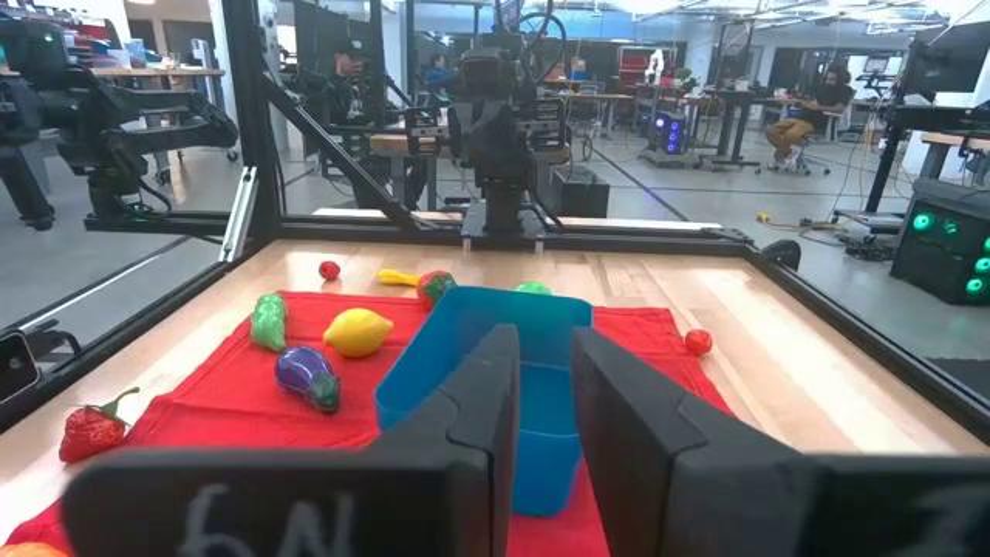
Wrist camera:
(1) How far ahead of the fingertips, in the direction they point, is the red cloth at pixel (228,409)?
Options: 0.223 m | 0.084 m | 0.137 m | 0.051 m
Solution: 0.223 m
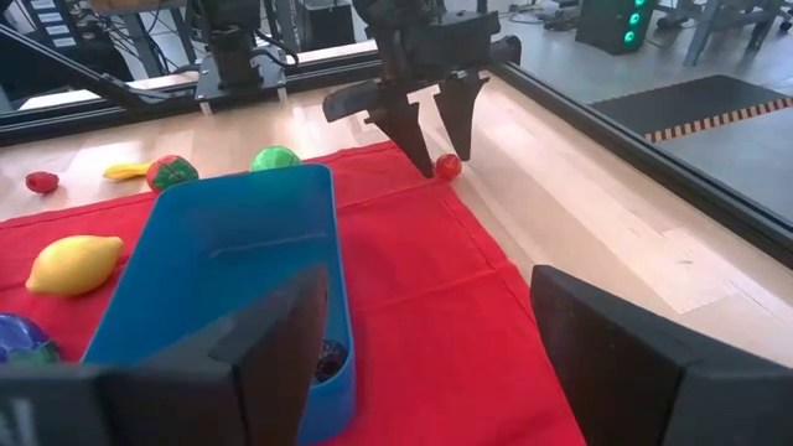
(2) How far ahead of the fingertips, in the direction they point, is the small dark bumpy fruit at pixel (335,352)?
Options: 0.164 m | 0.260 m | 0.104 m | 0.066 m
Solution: 0.104 m
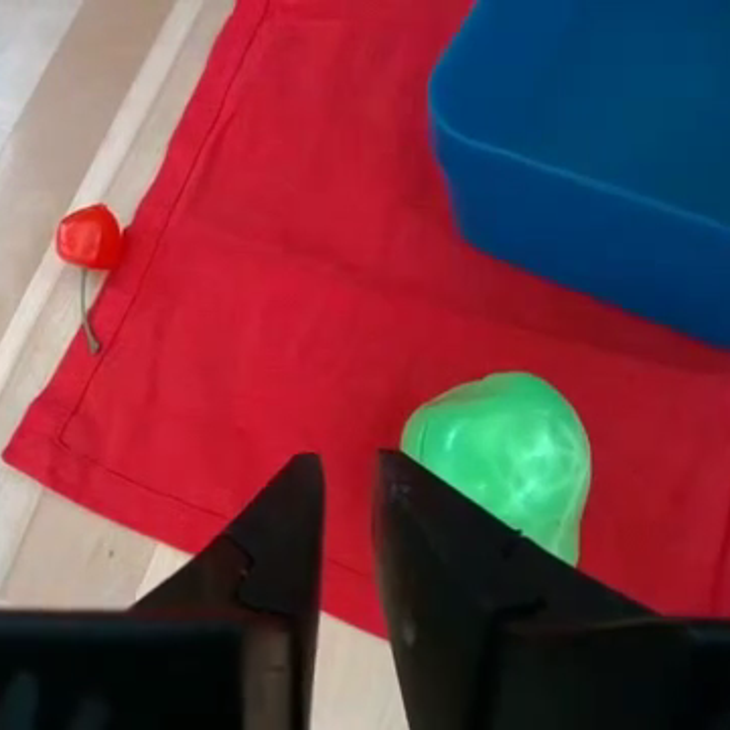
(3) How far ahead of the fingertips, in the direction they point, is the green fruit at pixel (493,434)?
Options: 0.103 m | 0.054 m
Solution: 0.054 m
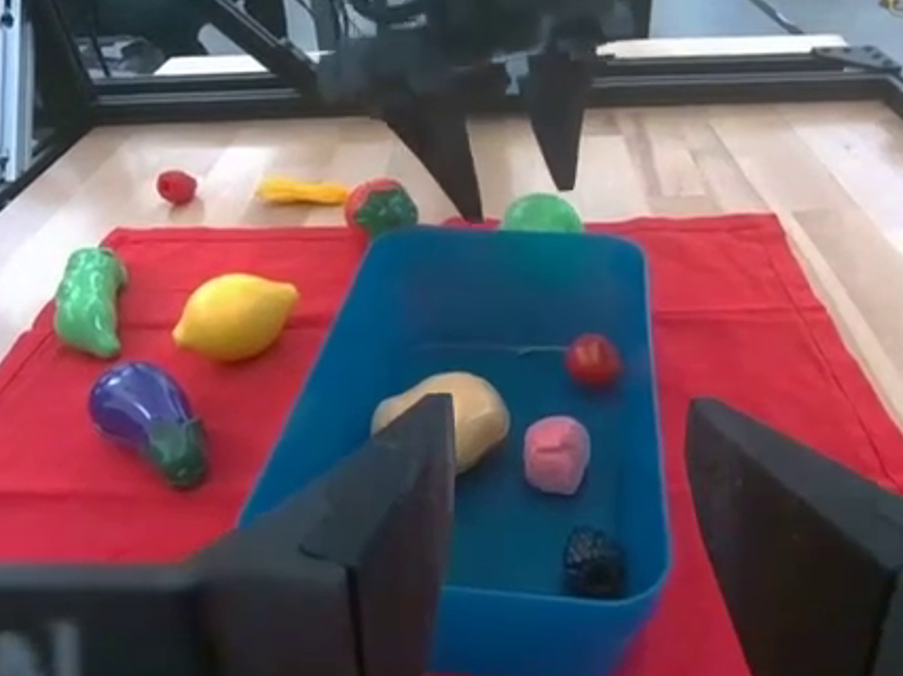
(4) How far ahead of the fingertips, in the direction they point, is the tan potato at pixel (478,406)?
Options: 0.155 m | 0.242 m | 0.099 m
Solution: 0.155 m
